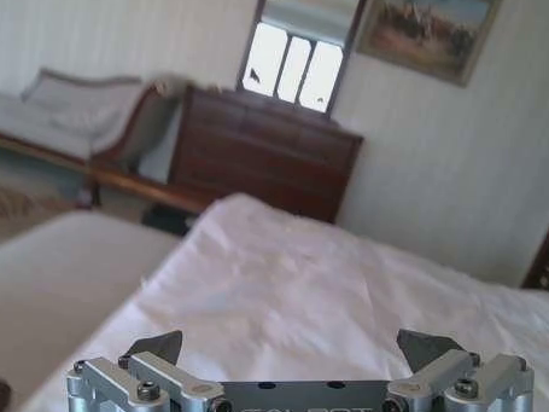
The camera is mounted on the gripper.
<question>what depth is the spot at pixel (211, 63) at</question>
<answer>about 11.3 feet</answer>
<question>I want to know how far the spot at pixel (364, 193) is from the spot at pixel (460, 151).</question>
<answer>about 2.4 feet</answer>
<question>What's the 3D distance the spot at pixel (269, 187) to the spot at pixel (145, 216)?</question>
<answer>about 2.7 feet</answer>
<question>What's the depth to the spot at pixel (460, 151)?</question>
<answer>about 11.4 feet</answer>
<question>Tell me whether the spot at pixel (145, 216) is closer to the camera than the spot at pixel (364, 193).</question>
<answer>yes</answer>
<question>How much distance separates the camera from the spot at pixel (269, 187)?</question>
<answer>about 10.3 feet</answer>
